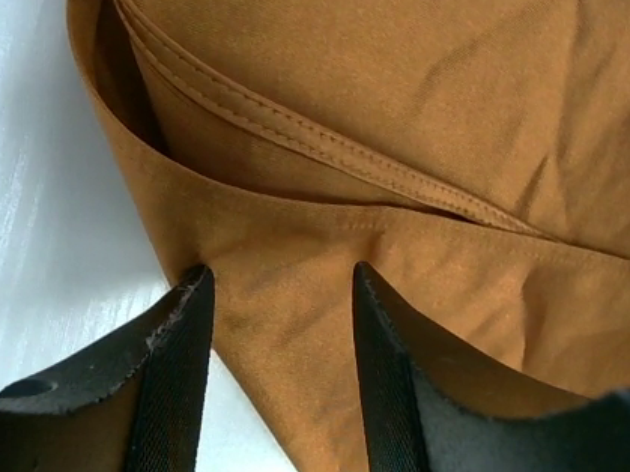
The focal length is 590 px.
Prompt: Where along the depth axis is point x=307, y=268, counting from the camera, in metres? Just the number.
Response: 0.169

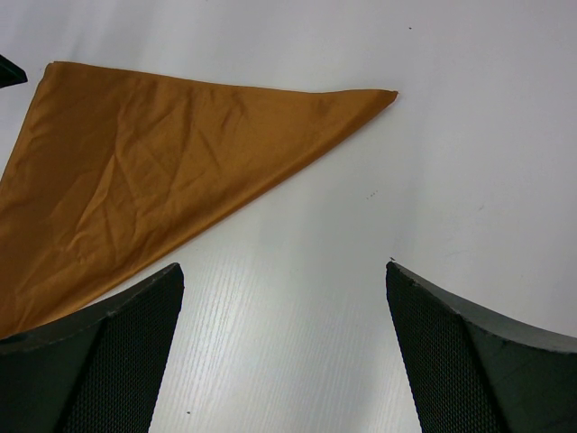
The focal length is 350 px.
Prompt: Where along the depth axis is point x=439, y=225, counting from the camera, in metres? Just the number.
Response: 0.352

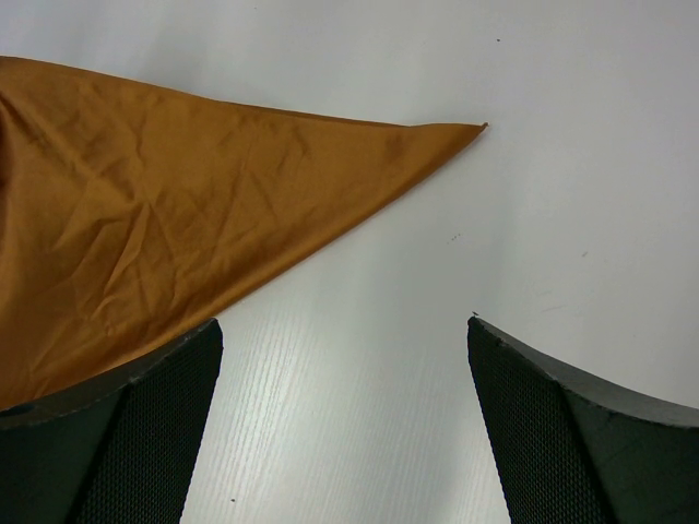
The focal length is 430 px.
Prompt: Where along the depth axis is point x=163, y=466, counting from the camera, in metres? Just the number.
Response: 0.102

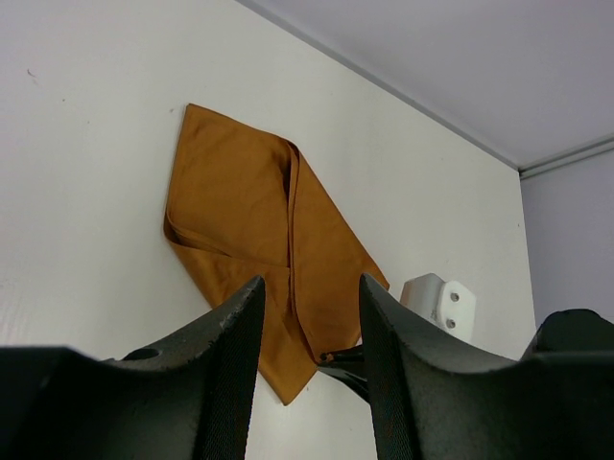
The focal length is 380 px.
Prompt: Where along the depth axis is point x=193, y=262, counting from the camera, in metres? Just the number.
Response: 0.385

